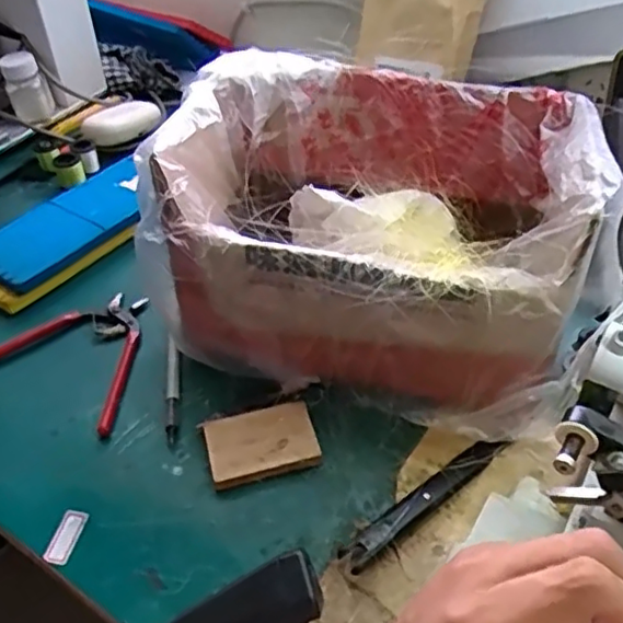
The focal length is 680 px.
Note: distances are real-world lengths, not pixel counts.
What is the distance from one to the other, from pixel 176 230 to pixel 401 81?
20.5 centimetres

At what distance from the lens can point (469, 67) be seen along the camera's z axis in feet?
2.134

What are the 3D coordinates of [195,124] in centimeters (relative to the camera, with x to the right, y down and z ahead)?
(-7.8, -12.6, 45.4)

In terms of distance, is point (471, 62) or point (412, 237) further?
point (471, 62)

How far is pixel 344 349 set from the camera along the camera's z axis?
1.408ft

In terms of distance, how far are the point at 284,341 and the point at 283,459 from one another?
78 millimetres

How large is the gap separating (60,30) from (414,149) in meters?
0.465

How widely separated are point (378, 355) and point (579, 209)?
146 millimetres

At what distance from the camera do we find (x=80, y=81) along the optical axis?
0.781 meters

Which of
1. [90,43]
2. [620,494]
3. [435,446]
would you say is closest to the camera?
[620,494]

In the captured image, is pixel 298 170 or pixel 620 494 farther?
pixel 298 170

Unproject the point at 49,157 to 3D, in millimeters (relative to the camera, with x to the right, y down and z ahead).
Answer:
(-277, -164, 719)

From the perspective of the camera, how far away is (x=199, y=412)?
1.604 ft

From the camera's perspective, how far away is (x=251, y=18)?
2.877ft

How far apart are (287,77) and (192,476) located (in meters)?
0.298

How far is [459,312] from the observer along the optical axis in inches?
16.09

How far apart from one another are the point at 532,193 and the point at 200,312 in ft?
0.835

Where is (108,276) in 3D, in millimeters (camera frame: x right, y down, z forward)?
(-176, -30, 590)

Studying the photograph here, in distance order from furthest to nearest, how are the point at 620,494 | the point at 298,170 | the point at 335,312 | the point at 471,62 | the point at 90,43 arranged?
the point at 90,43
the point at 471,62
the point at 298,170
the point at 335,312
the point at 620,494

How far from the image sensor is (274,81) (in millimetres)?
510

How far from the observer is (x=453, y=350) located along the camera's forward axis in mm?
420

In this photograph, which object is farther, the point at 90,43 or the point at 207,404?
the point at 90,43

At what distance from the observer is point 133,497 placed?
1.460 feet
